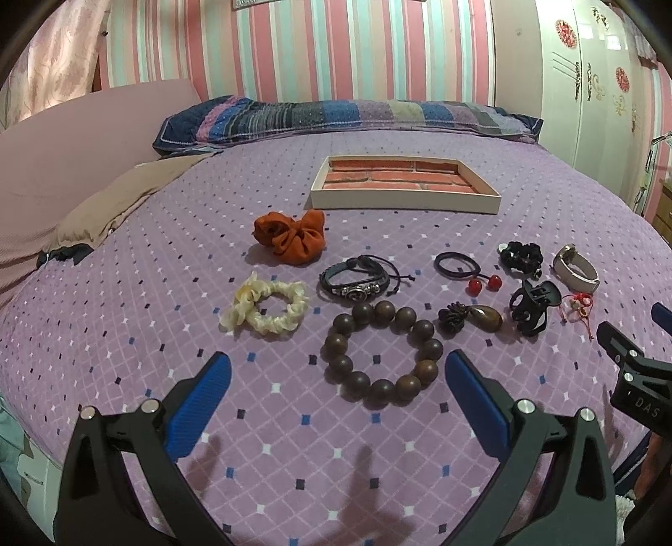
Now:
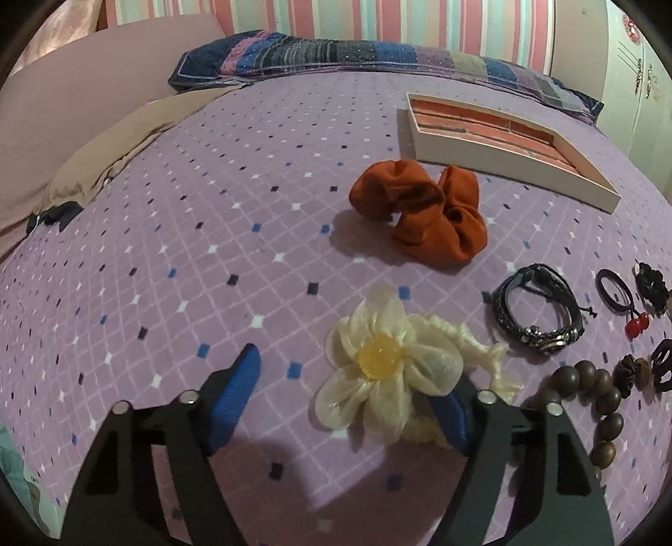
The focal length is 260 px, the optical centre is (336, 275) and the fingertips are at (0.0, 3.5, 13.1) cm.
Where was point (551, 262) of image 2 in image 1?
[383, 254]
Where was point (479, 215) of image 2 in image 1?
[317, 234]
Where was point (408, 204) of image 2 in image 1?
[274, 234]
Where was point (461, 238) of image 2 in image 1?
[304, 247]
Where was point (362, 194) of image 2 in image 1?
[256, 233]
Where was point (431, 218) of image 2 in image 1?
[284, 238]
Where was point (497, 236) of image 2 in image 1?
[343, 245]
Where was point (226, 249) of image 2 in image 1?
[193, 267]
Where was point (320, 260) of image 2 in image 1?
[237, 269]
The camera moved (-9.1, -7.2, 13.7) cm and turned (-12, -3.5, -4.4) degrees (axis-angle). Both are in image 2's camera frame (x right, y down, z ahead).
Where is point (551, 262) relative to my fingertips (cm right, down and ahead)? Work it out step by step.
In image 1: (383, 254)
Lens distortion: too large to triangulate
Depth ≈ 15.5 cm
Right of the camera ≈ 17.3 cm
Down from the camera ≈ -1.0 cm
From the fingertips = (right, down, depth) - fingertips = (17.3, -1.0, 15.5) - (0.0, 3.5, 13.1) = (17.3, -4.5, 2.4) cm
Between the fingers? no
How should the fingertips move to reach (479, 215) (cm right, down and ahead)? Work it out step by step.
In image 1: (317, 234)
Lens distortion: too large to triangulate
Depth ≈ 14.8 cm
Right of the camera ≈ 9.3 cm
Down from the camera ≈ -3.9 cm
From the fingertips = (right, down, depth) - fingertips = (9.3, -3.9, 14.8) - (0.0, 3.5, 13.1) = (9.3, -7.4, 1.7) cm
Between the fingers? no
